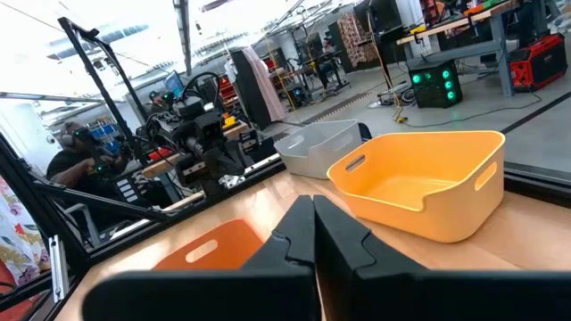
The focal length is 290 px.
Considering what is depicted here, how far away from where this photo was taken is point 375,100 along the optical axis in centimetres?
436.2

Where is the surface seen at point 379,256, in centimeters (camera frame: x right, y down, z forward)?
(2.0, 2.0, 6.2)

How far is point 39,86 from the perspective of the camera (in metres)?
4.01

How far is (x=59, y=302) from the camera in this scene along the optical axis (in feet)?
1.87

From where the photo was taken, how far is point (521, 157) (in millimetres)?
1777

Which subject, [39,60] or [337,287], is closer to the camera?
[337,287]

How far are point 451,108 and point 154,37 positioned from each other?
13.808ft

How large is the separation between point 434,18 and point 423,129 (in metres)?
1.36

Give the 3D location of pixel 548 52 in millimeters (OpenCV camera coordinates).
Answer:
(2276, -941, 2490)

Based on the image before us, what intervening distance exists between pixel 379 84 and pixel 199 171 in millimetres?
4803

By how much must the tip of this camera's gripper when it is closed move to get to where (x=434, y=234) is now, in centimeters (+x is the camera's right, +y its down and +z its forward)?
(15.5, 6.4, 21.2)

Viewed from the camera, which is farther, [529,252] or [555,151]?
[555,151]

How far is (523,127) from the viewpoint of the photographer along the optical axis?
2.11m

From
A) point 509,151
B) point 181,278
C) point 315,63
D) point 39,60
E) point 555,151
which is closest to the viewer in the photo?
point 181,278

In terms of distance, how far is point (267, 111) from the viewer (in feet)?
14.86

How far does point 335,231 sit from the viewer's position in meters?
0.08

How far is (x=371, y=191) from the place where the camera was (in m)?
0.48

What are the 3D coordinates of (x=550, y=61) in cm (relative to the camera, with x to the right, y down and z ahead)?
(234.0, -87.1, 253.3)

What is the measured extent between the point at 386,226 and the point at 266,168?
1.548ft

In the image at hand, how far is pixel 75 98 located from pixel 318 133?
16.237 ft

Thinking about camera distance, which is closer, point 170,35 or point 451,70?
point 451,70

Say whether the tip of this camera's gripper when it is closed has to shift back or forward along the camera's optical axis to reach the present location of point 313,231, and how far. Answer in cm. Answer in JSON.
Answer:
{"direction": "back", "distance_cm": 3.6}

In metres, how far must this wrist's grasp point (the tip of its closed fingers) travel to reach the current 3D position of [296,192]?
0.50

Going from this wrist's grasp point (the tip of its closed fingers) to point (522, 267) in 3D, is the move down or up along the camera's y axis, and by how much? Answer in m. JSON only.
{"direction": "down", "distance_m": 0.078}

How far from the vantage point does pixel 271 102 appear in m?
4.54

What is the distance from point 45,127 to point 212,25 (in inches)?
114.05

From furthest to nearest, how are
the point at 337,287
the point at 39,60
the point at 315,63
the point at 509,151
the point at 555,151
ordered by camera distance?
the point at 315,63 > the point at 39,60 > the point at 509,151 > the point at 555,151 > the point at 337,287
